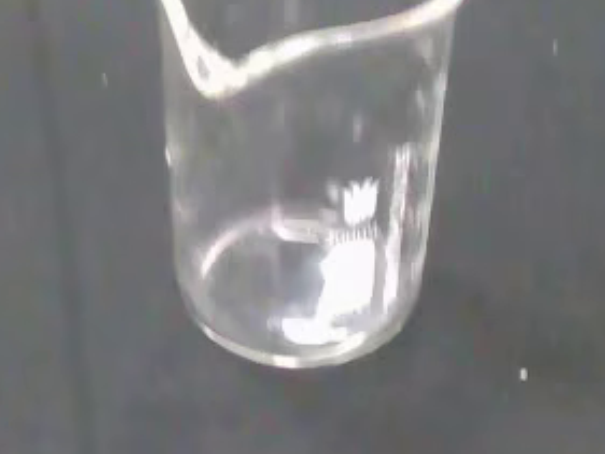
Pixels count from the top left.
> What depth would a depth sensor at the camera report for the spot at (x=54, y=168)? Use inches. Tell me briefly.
Looks like 15.0 inches.
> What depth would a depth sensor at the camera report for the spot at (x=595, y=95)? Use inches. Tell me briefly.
Looks like 16.4 inches.
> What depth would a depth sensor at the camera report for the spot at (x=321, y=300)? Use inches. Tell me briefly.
Looks like 12.5 inches.
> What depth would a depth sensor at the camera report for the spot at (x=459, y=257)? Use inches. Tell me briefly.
Looks like 14.2 inches.
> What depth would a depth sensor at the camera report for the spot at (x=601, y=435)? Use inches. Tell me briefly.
Looks like 12.4 inches.
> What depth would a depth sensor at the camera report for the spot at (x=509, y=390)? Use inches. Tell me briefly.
Looks like 12.8 inches.
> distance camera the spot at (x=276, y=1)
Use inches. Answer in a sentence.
I'd estimate 12.8 inches.
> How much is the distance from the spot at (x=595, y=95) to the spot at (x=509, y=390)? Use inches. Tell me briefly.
Around 5.0 inches.
